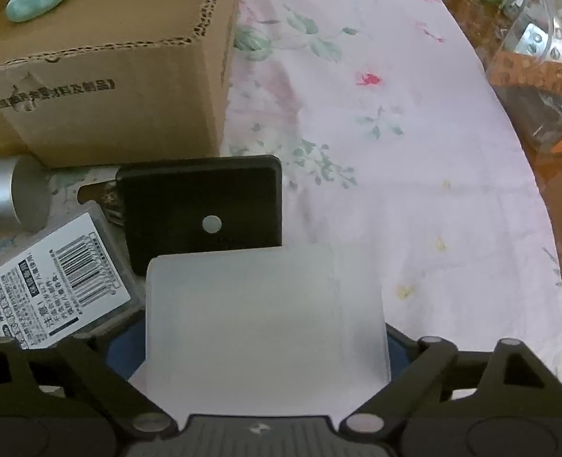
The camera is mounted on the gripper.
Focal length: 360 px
the frosted white plastic box at <264, 318> depth - 11.4 cm
the black square block at <203, 207> z-depth - 14.0 cm
the barcode-labelled case at <53, 285> distance to camera - 13.6 cm
point <36, 105> z distance from camera - 11.9 cm
distance the black square block at <203, 207> to the barcode-labelled case at <53, 285> - 7.8 cm
closer: point <144, 136> or point <407, 66> - point <144, 136>
